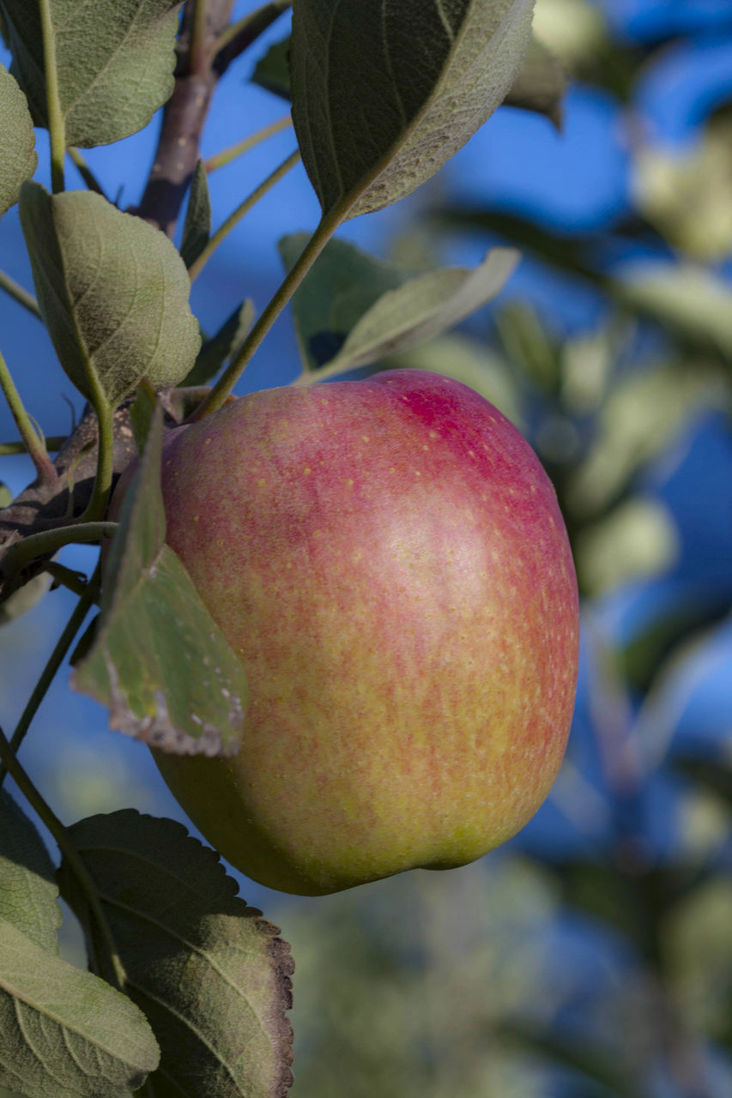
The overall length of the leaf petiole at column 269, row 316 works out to 0.042 m.
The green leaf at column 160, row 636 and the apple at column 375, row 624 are 0.048 m apart.
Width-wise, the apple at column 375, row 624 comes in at 0.080 m.
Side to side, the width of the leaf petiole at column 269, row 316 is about 0.002 m.
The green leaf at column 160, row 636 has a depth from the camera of 0.212 m.
